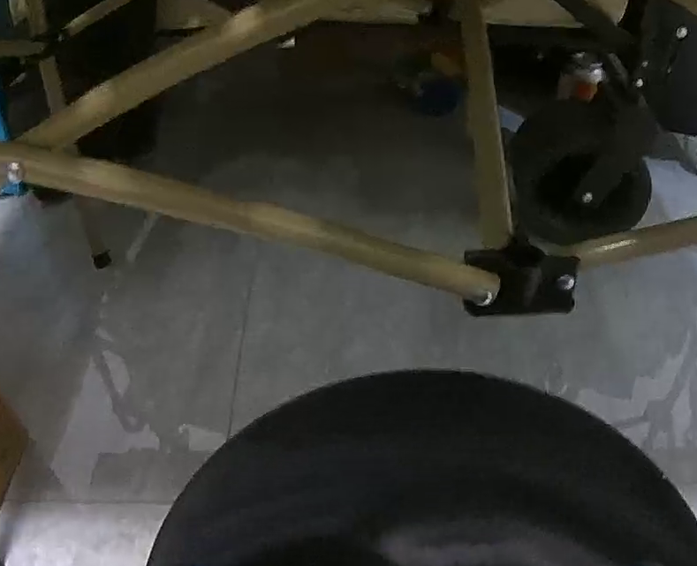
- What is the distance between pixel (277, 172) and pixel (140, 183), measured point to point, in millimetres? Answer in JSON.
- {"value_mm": 726}
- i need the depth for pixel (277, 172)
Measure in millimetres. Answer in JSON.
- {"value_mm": 957}
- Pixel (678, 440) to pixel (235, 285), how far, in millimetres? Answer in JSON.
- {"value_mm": 518}
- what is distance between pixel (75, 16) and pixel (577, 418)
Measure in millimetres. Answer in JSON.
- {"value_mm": 659}
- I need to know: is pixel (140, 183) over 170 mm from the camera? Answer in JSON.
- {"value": true}
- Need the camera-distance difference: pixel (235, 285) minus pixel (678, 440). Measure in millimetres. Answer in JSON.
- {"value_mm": 196}
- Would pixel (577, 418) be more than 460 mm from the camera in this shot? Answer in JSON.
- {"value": false}
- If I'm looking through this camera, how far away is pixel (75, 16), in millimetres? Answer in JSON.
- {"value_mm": 646}
